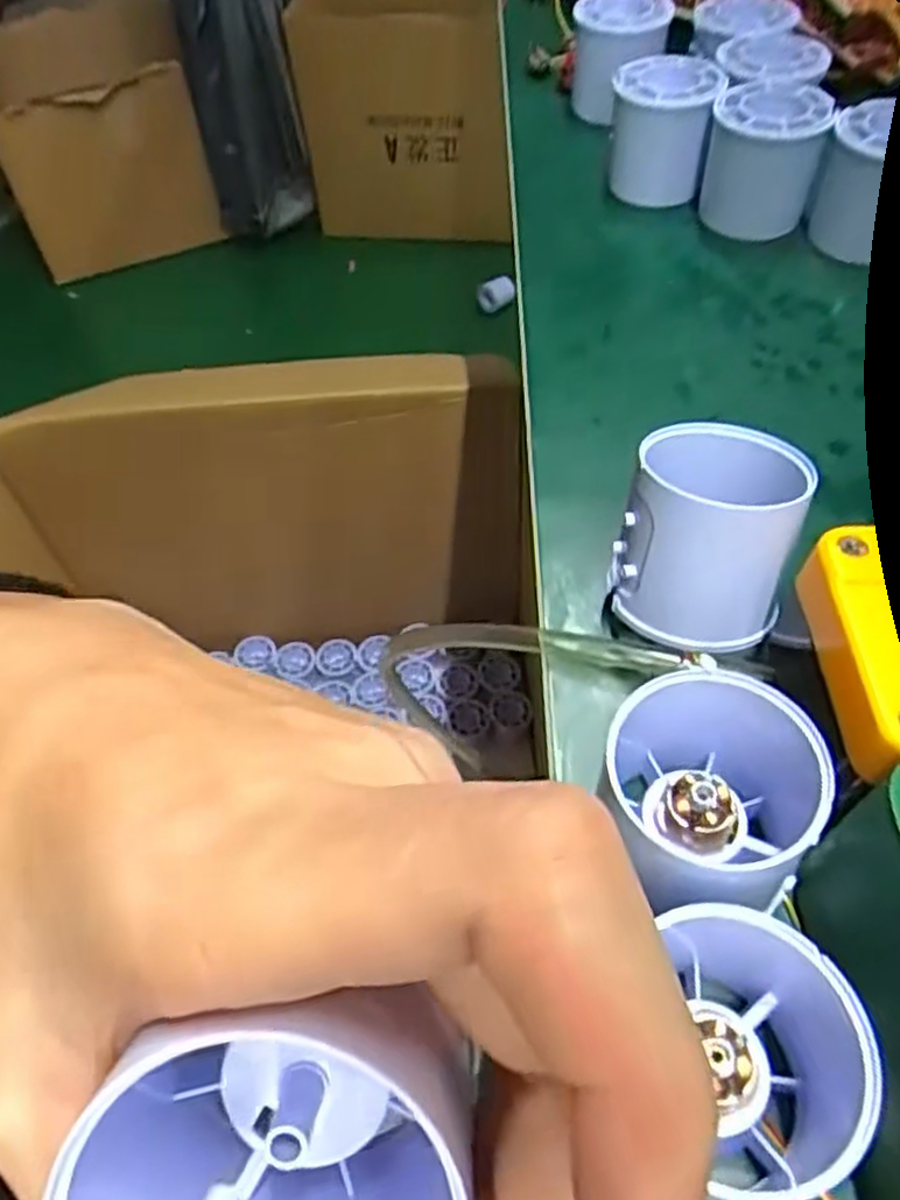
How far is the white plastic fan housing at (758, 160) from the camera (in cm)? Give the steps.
Edge pixels: (780, 79), (752, 242)
Physical span ≈ 8.2 cm
Span in pixels = sqrt((780 - 752)^2 + (242 - 79)^2) = 165 px
Focal length ≈ 810 px
Depth = focal length * physical span / span in pixels = 810 * 8.2 / 165 = 40.3 cm
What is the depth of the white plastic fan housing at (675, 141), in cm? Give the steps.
Edge pixels: (668, 54), (668, 209)
Physical span ≈ 8.1 cm
Span in pixels = 209 - 54 = 155 px
Depth = focal length * physical span / span in pixels = 810 * 8.1 / 155 = 42.3 cm
